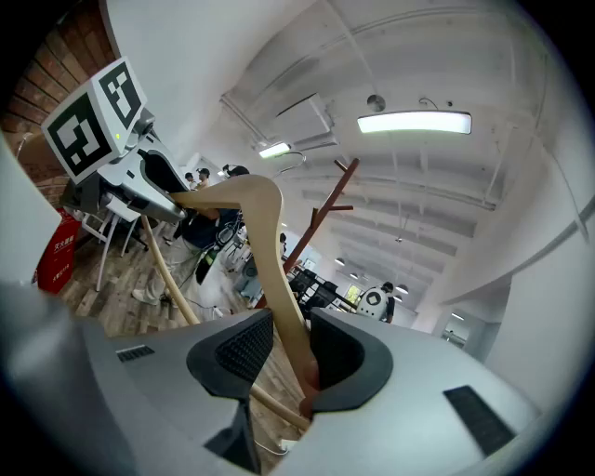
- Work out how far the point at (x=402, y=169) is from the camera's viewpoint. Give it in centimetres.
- Estimated at 201.8 cm.
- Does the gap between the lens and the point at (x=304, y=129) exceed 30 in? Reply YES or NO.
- YES.
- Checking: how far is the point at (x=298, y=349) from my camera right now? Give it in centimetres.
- The camera is 9.4 cm from the point at (x=298, y=349).
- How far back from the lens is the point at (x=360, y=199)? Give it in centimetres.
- I'd say 386.8 cm.
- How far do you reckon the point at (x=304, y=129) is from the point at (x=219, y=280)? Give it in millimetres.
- About 2961 mm.
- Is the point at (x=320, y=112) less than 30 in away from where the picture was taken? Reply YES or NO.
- NO.
